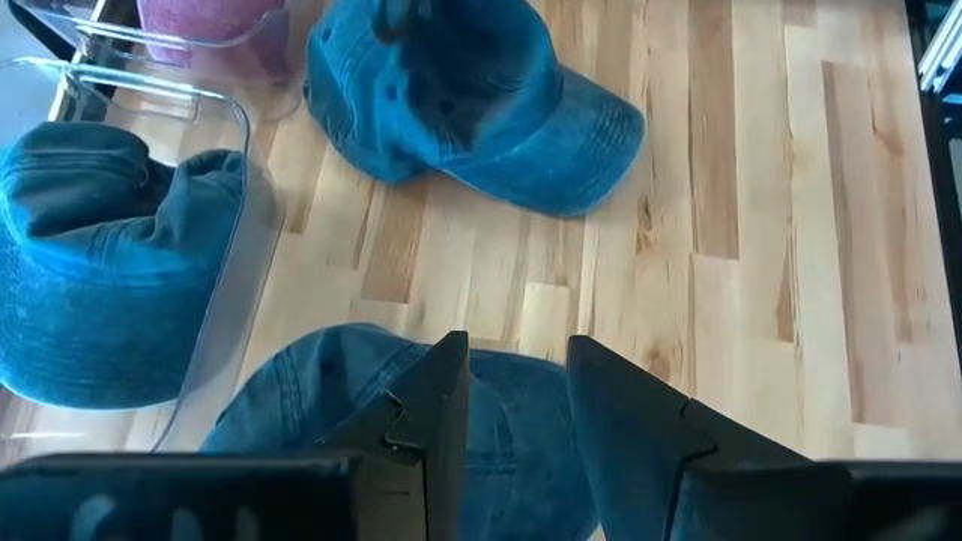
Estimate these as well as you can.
depth from camera for the stitched brim at pixel (562, 170)
Answer in mm. Roughly is fine.
around 380 mm
What forward distance along the gripper's pointing direction separates the fingertips from the blue hat at pixel (445, 95) (mm)? Roughly is fine.
around 283 mm
Compute the lateral displacement of the stitched brim at pixel (562, 170) from the center of the fingertips. Answer in mm. Roughly is fine.
50 mm to the right
Sideways adjustment for the blue hat at pixel (445, 95) (mm)? Roughly is fine.
40 mm to the left
